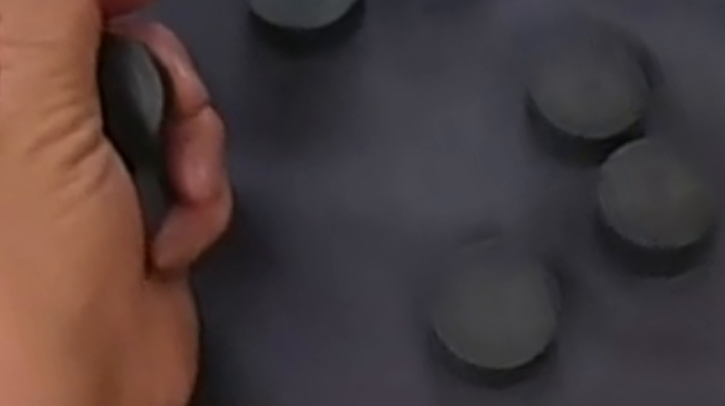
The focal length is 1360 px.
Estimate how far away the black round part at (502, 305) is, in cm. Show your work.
Edge pixels: (494, 238), (494, 372)
Physical size ≈ 3.4 cm
Apparent size = 372 − 238 = 134 px
Depth = focal length × physical size ÷ apparent size = 1360 × 3.4 ÷ 134 = 34.5 cm
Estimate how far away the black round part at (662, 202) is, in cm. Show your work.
Edge pixels: (596, 194), (711, 194)
Physical size ≈ 3.1 cm
Apparent size = 711 − 596 = 115 px
Depth = focal length × physical size ÷ apparent size = 1360 × 3.1 ÷ 115 = 36.7 cm
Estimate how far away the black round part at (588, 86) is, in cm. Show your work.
Edge pixels: (527, 86), (650, 86)
Physical size ≈ 3.5 cm
Apparent size = 650 − 527 = 123 px
Depth = focal length × physical size ÷ apparent size = 1360 × 3.5 ÷ 123 = 38.7 cm
